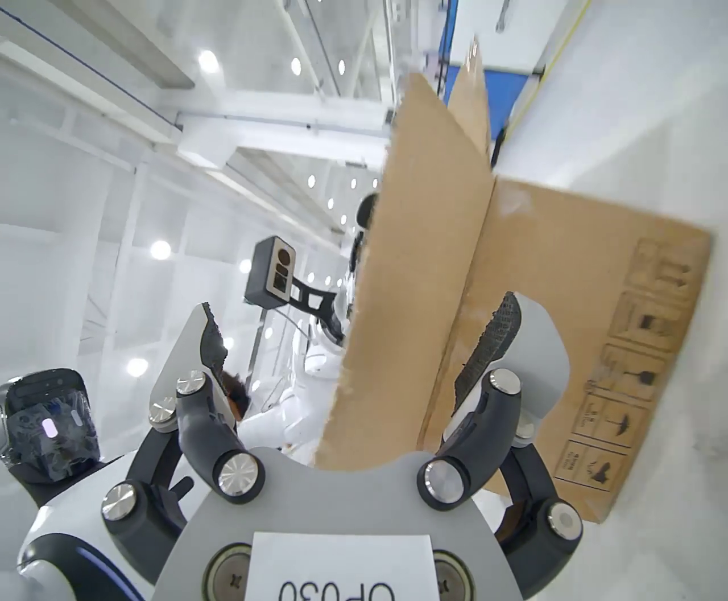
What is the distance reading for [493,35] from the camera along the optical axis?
2639mm

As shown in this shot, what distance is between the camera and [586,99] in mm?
1563

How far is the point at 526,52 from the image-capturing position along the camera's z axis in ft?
8.814

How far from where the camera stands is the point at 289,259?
280 millimetres

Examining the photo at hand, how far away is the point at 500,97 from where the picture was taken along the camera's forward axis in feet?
11.401

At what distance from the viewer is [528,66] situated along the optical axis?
2.855m

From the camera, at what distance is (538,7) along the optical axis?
222.2 centimetres

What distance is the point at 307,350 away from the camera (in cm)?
39.7
